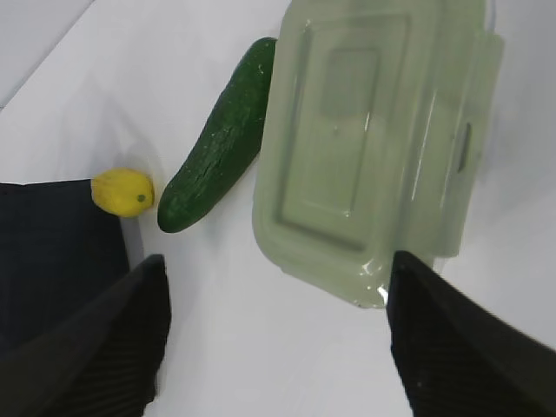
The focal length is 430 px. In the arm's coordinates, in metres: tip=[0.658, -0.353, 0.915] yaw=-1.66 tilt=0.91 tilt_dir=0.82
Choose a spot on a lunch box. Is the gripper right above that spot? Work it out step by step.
Lunch box: pixel (373, 140)
Going straight down, the gripper lands at: (456, 257)
Gap right in the image: about -0.007 m
Gap up in the image: about 0.051 m
Image right, in the arm's axes = (cos(yaw), sin(yaw)) = (cos(-1.66), sin(-1.66)) = (-0.089, -0.996)
Image up, in the arm's axes = (-sin(yaw), cos(yaw)) = (0.996, -0.089)
Move = gap right * image right + gap up * image up = -0.007 * (-0.089, -0.996) + 0.051 * (0.996, -0.089) = (0.051, 0.002) m
Goal = tip + move = (0.658, -0.353) + (0.051, 0.002) = (0.709, -0.351) m
Length of the move = sqrt(0.051^2 + 0.002^2) = 0.051 m
Lined up (within 0.02 m)? 0.051 >= 0.02, so no
